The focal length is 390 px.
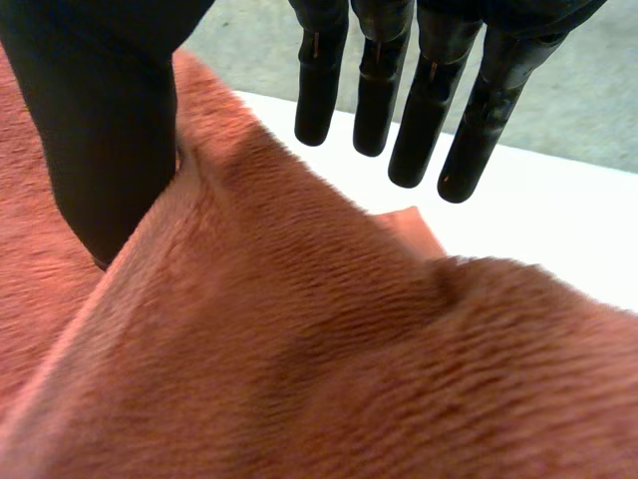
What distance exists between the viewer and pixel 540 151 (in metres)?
0.536

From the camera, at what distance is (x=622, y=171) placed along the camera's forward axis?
0.503m

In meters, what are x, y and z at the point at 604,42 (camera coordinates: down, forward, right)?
(-0.233, 0.468, 0.348)

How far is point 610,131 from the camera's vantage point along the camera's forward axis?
499mm

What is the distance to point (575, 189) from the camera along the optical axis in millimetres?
374

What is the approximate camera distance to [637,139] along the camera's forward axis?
0.491m

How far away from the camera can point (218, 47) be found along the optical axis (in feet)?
2.167

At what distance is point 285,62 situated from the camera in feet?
2.057

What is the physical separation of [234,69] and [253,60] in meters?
0.040

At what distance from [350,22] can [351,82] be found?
0.082 metres

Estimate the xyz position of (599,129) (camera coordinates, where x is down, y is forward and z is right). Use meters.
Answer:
(-0.138, 0.502, 0.367)

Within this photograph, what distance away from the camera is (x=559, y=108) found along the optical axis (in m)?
0.510

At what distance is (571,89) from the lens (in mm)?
498

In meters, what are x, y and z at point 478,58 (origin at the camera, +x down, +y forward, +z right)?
(-0.238, 0.522, 0.219)

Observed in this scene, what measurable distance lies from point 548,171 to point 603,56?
178mm
